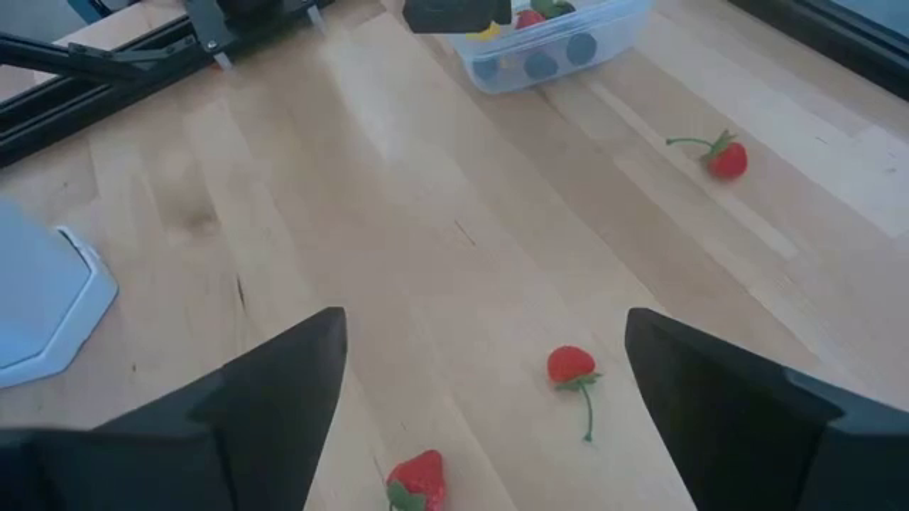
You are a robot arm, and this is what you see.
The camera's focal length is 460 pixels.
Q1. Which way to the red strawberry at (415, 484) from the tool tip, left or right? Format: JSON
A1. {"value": "left"}

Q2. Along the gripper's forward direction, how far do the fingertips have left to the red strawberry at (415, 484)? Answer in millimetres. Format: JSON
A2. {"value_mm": 82}

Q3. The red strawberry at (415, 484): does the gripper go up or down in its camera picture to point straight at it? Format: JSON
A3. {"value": "down"}

